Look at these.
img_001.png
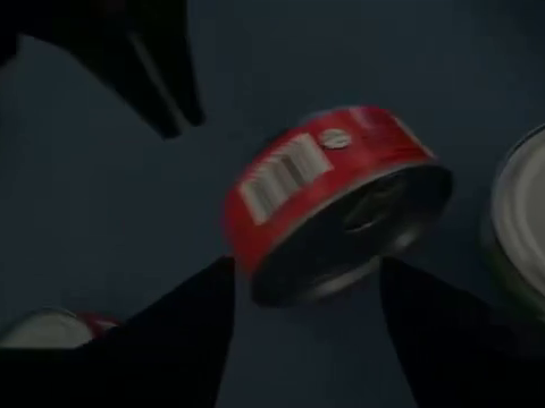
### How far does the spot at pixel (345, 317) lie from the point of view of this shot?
about 17.0 cm

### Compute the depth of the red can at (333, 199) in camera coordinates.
about 10.3 cm

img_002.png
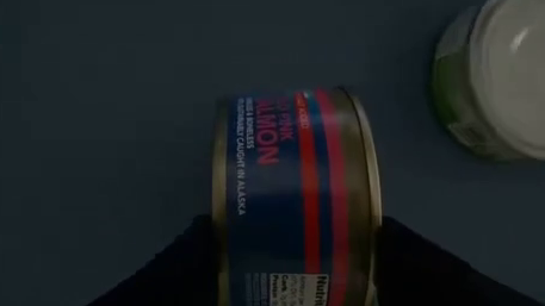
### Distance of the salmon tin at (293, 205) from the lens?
about 9.4 cm

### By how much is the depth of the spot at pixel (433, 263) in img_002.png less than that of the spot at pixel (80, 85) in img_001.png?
23.0 cm

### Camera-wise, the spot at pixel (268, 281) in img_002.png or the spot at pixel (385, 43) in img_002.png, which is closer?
the spot at pixel (268, 281) in img_002.png

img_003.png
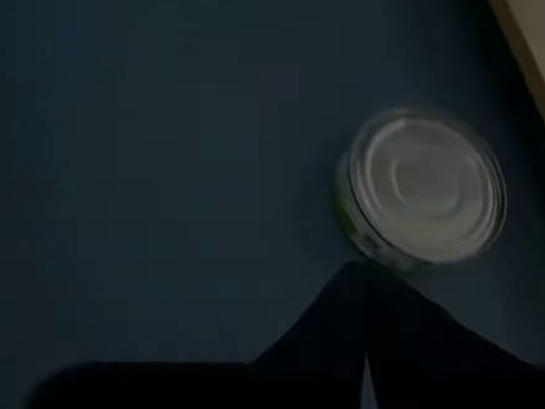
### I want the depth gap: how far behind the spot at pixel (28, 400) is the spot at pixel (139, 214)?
about 3.4 cm

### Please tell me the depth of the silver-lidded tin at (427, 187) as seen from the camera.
about 19.4 cm

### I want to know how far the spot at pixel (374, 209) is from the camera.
about 18.5 cm

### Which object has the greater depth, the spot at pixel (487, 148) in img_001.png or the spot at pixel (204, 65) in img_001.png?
the spot at pixel (204, 65) in img_001.png

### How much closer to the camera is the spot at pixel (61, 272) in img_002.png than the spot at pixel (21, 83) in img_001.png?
17.4 cm

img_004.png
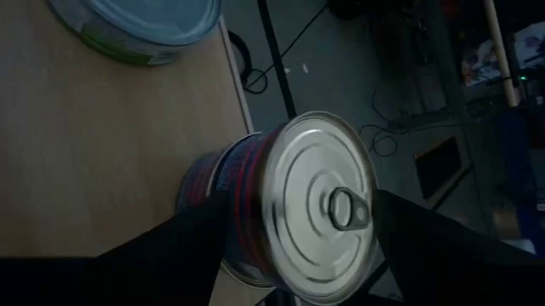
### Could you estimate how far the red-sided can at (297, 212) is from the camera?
about 10.8 cm

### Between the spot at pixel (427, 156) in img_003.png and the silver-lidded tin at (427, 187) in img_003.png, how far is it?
about 1.8 cm

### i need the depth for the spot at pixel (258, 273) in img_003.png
about 19.7 cm

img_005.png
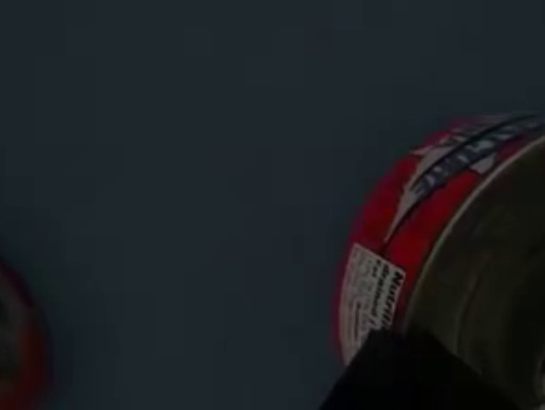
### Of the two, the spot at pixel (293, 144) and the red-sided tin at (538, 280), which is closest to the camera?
the red-sided tin at (538, 280)

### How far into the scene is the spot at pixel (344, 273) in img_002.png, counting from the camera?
about 9.6 cm

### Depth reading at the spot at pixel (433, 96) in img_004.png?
about 244.5 cm

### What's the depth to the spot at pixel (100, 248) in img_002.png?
about 16.7 cm

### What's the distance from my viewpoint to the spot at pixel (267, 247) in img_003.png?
about 20.2 cm

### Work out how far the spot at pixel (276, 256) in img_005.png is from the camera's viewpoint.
about 19.5 cm

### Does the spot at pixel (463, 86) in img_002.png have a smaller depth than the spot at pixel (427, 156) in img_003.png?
yes

